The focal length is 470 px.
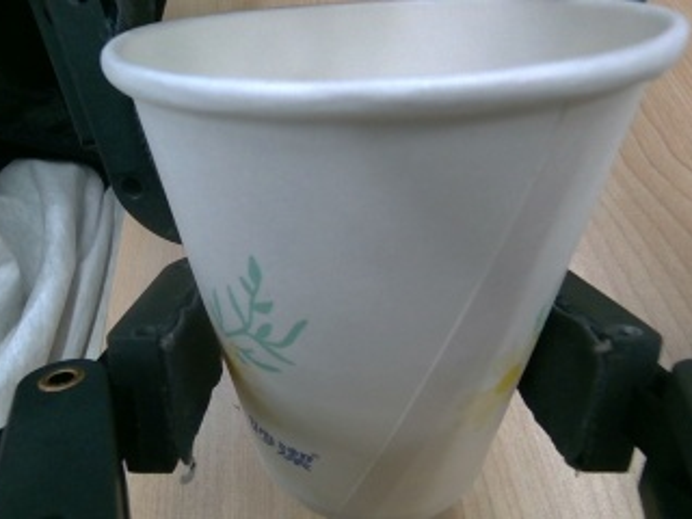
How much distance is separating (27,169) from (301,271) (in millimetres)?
255

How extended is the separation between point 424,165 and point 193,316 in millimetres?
50

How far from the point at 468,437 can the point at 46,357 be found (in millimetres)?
172

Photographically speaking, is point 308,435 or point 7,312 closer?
point 308,435

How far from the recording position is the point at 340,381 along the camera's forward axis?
0.202 ft

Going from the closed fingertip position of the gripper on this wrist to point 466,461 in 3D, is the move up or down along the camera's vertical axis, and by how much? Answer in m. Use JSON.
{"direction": "down", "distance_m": 0.028}

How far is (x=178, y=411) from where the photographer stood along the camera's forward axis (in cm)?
7.0

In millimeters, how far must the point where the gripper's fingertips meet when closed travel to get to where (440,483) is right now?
47

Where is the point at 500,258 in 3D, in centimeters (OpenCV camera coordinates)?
(1.7, 0.0, 5.2)

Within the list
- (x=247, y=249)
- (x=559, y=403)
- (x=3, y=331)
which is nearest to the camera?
(x=247, y=249)

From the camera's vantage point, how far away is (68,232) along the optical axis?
21.4 centimetres

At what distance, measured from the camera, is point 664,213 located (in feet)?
0.623

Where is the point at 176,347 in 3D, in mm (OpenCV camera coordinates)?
(-25, 13, 69)

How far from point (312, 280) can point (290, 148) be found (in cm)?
1.6

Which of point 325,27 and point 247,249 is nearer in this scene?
point 247,249

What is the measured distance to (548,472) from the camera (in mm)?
150

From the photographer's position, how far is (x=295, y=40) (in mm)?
83

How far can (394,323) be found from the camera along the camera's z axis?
55 mm

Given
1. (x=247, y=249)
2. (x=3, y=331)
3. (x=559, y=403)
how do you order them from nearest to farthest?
(x=247, y=249)
(x=559, y=403)
(x=3, y=331)

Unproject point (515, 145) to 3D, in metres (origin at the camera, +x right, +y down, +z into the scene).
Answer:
(0.015, -0.010, 0.043)

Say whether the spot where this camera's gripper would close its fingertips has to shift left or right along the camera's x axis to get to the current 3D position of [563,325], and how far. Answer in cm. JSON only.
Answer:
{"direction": "right", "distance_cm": 3.2}

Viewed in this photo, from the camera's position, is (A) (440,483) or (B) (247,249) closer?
(B) (247,249)

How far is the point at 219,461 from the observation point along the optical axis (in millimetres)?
167

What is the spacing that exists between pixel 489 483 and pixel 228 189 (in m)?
0.142

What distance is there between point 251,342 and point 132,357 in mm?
19

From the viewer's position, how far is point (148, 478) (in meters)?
0.168

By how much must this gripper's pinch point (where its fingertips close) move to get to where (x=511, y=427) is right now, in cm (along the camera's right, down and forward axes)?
(5.2, 4.9, 4.6)
